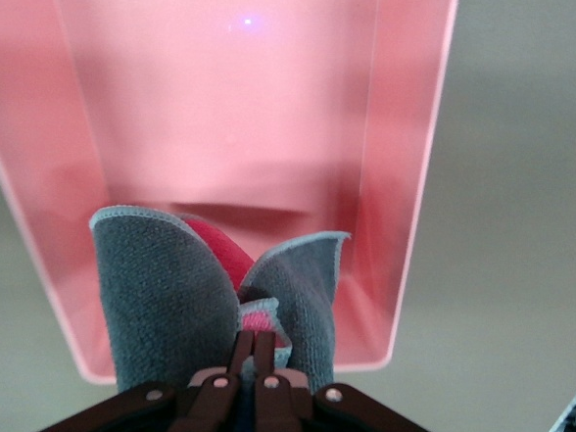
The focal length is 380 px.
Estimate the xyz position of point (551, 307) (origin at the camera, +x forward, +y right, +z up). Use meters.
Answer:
(0.422, 0.293, -0.101)

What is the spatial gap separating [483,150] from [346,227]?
13.4 cm

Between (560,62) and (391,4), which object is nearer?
(391,4)

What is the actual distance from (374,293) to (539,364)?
30.8cm

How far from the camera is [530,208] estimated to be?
0.36 metres

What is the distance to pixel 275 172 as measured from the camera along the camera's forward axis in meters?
0.32

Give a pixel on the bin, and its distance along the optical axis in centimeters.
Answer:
(262, 108), 29.3 centimeters

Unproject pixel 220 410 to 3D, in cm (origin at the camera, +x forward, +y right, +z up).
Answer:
(10.1, -1.8, -5.3)

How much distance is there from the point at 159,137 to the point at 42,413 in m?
0.39

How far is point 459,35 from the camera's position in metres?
0.28

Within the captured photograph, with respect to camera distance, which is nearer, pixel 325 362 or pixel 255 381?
pixel 255 381

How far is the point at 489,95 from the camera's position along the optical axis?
0.990 ft

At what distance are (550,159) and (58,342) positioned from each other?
0.51 meters

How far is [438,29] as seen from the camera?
19.4 centimetres

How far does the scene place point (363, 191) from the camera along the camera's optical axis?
32.8 centimetres

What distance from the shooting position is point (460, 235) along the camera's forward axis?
14.41 inches

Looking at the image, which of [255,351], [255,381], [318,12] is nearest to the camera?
[255,381]

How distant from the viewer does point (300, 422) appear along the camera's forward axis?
0.311ft
